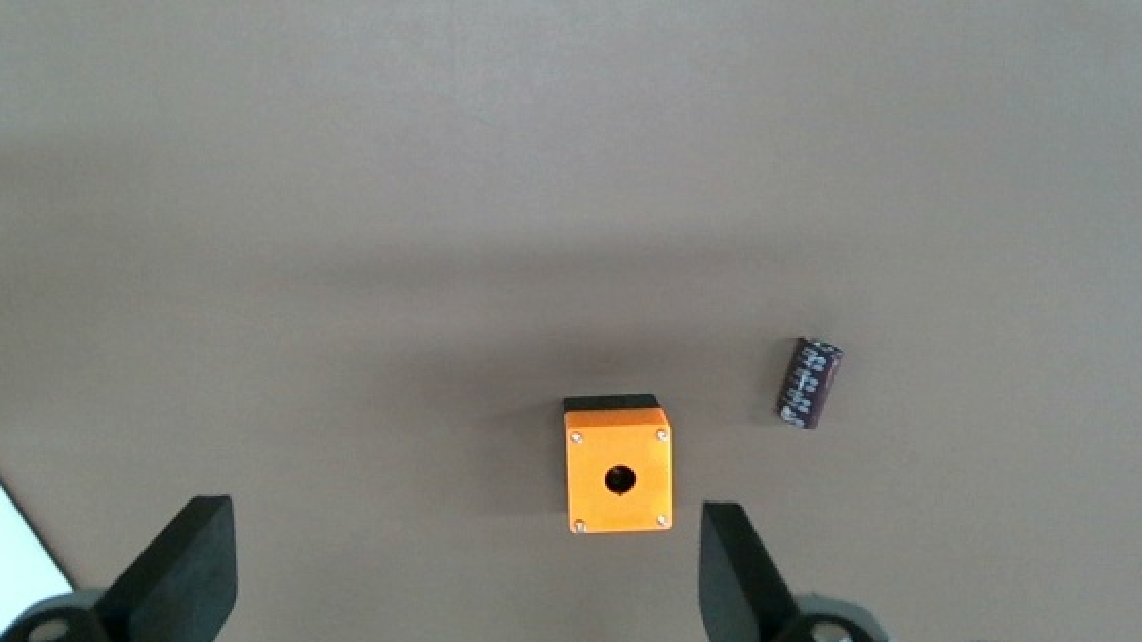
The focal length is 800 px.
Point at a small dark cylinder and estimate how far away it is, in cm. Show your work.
Location: (808, 380)
Endpoints: (791, 425), (822, 340)
Size in the image = sqrt((822 - 791)^2 + (425 - 340)^2) = 90 px
Real size: about 6.6 cm
Depth = focal length * real size / size in the image = 800 * 6.6 / 90 = 58.7 cm
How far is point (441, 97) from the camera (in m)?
0.57
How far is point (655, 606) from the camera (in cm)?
62.7
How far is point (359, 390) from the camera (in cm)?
60.0
